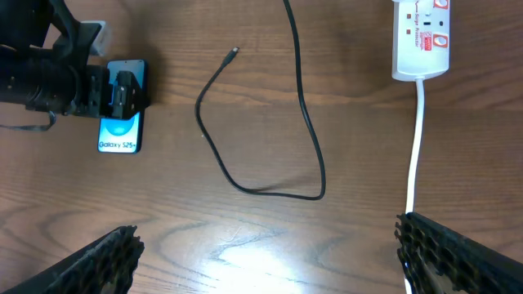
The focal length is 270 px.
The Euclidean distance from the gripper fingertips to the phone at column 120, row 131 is 399 millimeters.
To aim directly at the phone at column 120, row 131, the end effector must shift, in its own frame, down.
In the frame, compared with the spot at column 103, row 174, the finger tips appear lower.
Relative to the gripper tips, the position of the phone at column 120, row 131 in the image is higher.
